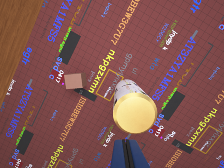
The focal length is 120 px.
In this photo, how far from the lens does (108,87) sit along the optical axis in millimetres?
271

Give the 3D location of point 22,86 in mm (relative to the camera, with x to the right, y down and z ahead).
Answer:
(-210, 5, 279)

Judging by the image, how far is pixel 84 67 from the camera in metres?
0.266

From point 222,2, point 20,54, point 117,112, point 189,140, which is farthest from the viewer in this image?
point 20,54

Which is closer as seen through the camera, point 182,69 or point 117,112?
point 117,112

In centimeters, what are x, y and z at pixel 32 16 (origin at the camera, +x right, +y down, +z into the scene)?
(-73.8, -62.8, 109.4)

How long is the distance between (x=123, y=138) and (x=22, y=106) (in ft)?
0.846

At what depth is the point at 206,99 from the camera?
266mm

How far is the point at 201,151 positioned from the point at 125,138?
0.188 metres

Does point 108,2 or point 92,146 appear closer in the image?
point 108,2

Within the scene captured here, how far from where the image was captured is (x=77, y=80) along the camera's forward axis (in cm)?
23.5

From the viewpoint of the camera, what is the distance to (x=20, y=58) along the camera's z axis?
3.814 feet

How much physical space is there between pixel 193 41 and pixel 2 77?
5.250ft

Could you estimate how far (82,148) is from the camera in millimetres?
299

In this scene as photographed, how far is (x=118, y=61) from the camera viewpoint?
0.855ft

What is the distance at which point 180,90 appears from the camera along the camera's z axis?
265mm

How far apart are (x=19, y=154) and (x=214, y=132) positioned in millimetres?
489
